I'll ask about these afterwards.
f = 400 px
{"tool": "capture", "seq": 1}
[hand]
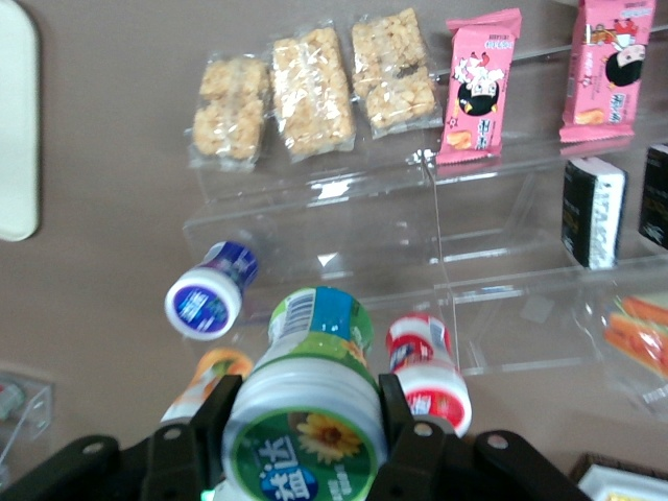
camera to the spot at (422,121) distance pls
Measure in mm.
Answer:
about 359mm
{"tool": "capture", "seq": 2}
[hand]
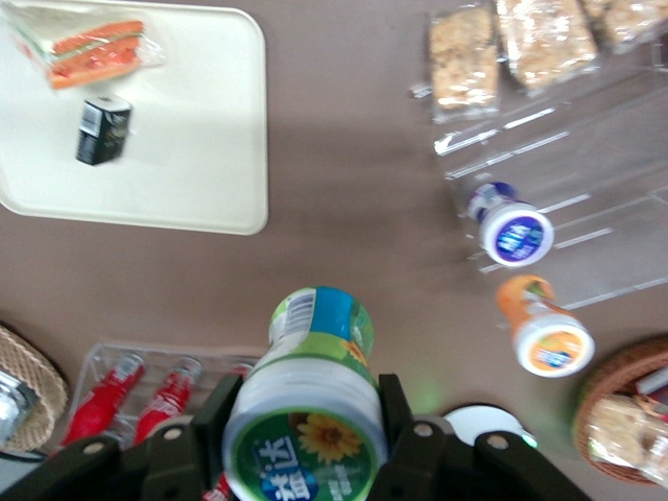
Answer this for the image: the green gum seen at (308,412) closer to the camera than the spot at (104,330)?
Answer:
yes
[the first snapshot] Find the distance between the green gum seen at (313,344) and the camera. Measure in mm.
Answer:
about 146mm
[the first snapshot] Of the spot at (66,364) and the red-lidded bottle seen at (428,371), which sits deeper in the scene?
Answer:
the spot at (66,364)
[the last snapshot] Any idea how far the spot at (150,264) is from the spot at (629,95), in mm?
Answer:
about 645mm
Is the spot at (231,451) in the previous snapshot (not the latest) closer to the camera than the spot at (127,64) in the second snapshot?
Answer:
yes
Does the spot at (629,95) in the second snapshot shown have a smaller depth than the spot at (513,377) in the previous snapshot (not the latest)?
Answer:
yes
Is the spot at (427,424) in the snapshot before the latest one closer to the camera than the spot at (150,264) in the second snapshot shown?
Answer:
yes
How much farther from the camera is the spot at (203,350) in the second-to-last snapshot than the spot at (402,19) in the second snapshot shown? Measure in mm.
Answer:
111mm
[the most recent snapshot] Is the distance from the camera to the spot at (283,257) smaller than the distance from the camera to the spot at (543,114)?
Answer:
no
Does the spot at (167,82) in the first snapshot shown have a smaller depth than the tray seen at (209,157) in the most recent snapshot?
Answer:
yes
